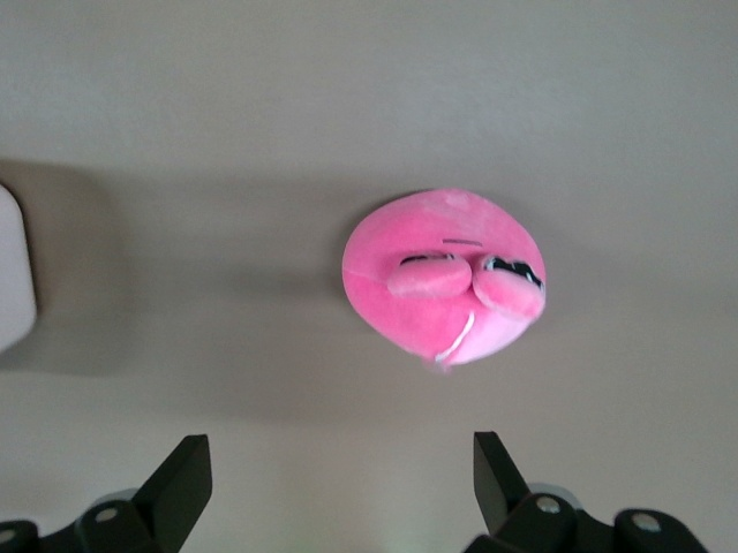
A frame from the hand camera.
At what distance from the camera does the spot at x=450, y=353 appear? 14.6 inches.
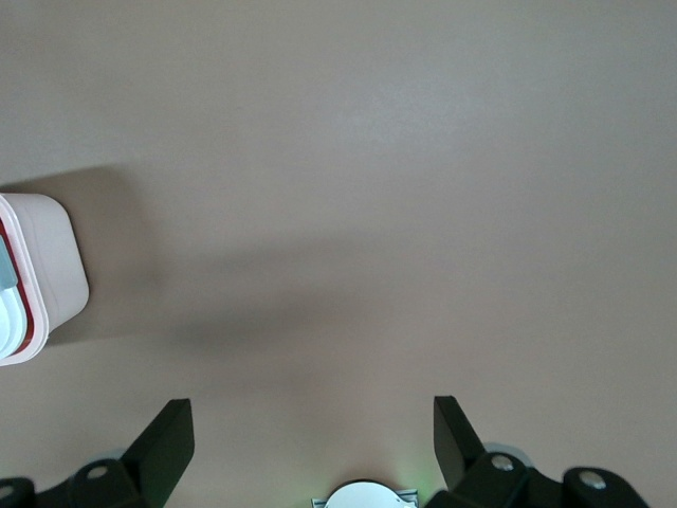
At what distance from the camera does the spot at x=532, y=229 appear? 24.0 inches.
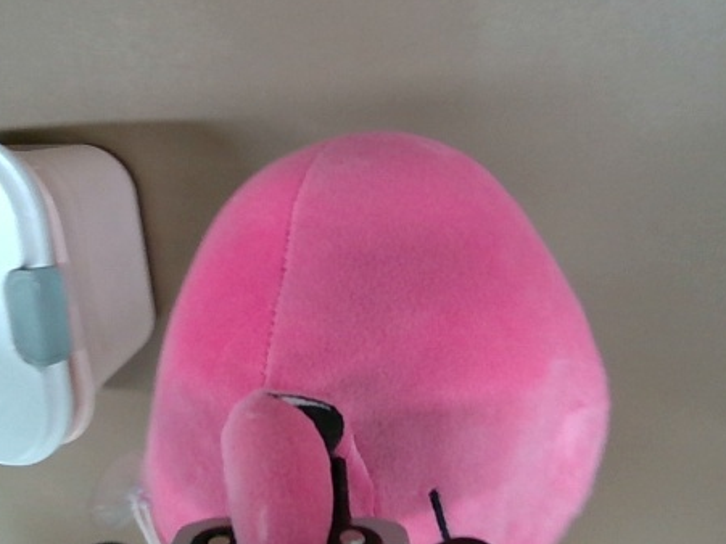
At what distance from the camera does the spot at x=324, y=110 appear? 18.5 inches.
